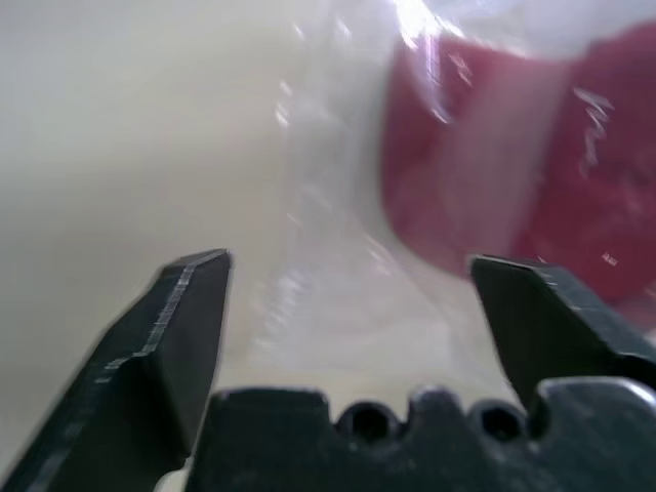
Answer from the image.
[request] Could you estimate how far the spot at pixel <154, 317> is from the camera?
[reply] Approximately 6.5 centimetres
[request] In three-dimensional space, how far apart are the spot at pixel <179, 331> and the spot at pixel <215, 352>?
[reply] Approximately 2.0 centimetres
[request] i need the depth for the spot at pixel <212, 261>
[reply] Approximately 9.0 centimetres
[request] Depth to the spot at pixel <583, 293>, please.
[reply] Approximately 6.9 centimetres
